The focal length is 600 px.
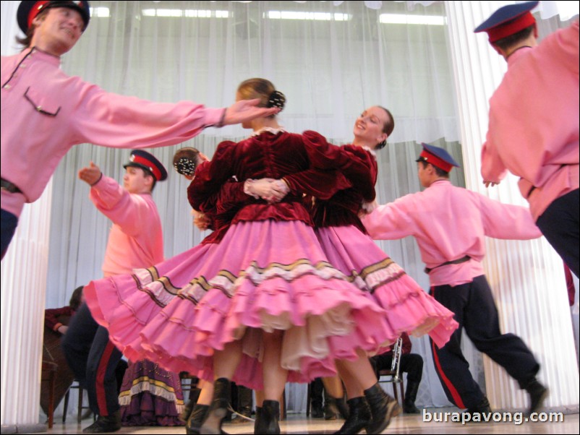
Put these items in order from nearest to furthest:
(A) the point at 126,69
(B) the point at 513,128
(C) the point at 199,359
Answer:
(B) the point at 513,128, (C) the point at 199,359, (A) the point at 126,69

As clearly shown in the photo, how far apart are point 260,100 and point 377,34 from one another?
4.30 m

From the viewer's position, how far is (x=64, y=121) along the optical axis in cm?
207

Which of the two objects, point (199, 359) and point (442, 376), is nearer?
point (199, 359)

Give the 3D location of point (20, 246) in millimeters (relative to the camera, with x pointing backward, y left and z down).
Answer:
(-3191, 1443, 153)

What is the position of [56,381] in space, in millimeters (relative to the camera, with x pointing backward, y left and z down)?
(-5215, 2047, 1433)

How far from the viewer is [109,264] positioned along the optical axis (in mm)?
3594

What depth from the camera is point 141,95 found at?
6254mm

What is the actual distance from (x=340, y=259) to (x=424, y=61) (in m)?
4.62

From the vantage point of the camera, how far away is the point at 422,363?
546cm

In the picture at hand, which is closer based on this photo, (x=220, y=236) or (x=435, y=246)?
(x=220, y=236)

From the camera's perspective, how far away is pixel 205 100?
6270 millimetres

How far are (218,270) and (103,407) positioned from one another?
53.1 inches

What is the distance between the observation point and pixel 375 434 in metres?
2.23

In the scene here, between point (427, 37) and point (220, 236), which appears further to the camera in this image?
point (427, 37)

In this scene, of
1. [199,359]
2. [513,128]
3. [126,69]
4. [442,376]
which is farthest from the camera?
[126,69]

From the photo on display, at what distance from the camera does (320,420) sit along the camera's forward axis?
4.62 meters

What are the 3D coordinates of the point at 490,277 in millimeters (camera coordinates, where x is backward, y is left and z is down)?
(-3668, -1235, 367)

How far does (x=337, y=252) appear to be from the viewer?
261cm

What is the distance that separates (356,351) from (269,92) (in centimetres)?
123

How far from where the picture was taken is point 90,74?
20.4ft

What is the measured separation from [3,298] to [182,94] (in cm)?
367

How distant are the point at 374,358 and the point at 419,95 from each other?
293 cm
